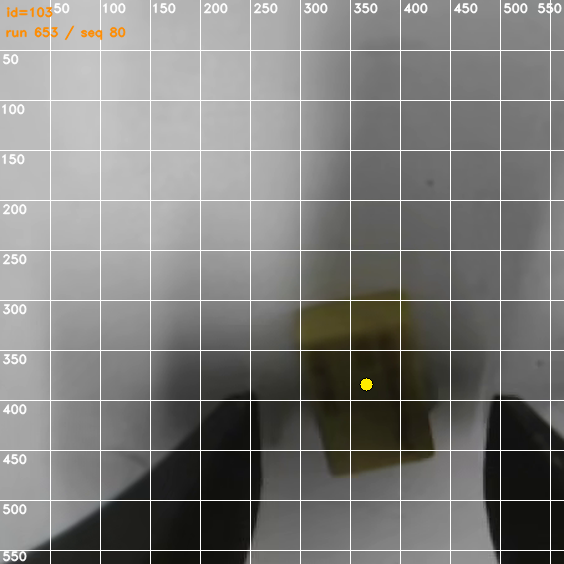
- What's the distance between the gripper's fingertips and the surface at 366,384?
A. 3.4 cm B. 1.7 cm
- B
